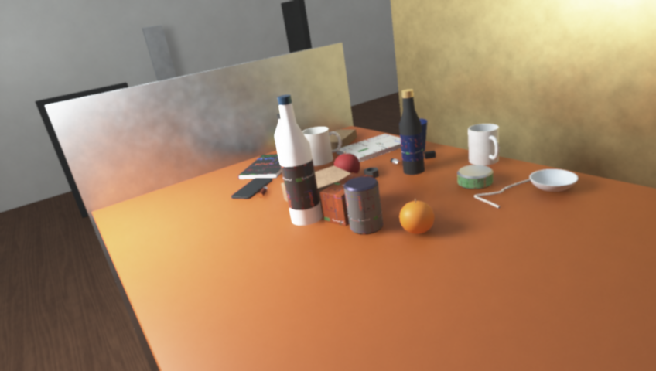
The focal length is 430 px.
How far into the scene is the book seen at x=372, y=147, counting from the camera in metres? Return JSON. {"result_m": 1.45}
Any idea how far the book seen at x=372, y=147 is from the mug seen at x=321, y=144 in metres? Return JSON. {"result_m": 0.18}
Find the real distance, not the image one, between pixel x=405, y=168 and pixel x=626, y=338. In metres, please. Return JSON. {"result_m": 0.71}
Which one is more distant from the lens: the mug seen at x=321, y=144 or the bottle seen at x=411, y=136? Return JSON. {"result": "mug"}
